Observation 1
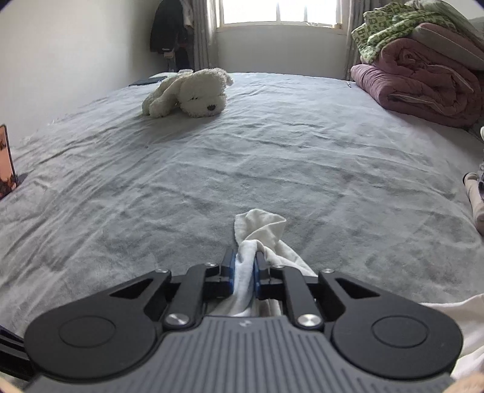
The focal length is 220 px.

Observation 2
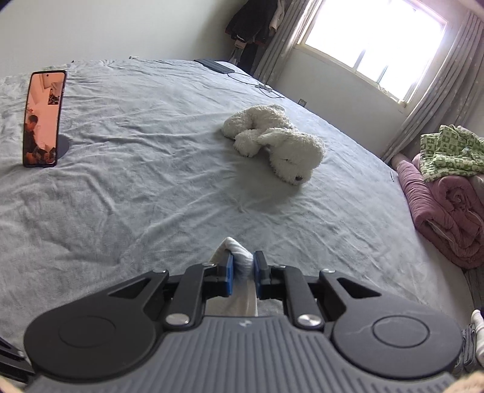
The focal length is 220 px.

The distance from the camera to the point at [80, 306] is 51 mm.
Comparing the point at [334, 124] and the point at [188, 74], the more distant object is the point at [334, 124].
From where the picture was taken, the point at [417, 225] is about 674 mm away.
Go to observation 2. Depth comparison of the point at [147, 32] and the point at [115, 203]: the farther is the point at [147, 32].
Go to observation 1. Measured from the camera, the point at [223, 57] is 2148 mm away.
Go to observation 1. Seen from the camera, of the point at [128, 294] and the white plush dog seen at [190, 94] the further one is the white plush dog seen at [190, 94].
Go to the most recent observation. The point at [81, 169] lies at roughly 287 mm from the camera.
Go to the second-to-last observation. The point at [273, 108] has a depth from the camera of 541 mm.
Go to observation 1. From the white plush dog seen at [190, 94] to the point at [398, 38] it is 770 mm.
